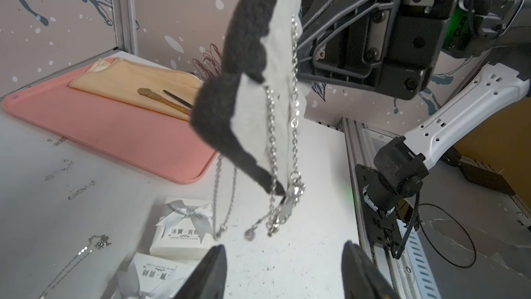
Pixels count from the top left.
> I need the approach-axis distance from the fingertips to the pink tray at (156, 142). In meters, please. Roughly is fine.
0.33 m or so.
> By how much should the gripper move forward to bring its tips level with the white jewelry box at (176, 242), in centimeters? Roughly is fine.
The white jewelry box at (176, 242): 14 cm.
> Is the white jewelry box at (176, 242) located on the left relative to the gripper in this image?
yes
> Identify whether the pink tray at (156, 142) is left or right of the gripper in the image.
My answer: left.
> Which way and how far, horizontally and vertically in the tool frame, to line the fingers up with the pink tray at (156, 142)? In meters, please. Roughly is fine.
It's 0.25 m left and 0.14 m down in the gripper's frame.
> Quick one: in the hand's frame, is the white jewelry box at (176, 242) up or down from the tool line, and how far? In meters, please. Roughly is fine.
The gripper should go 0.17 m down.
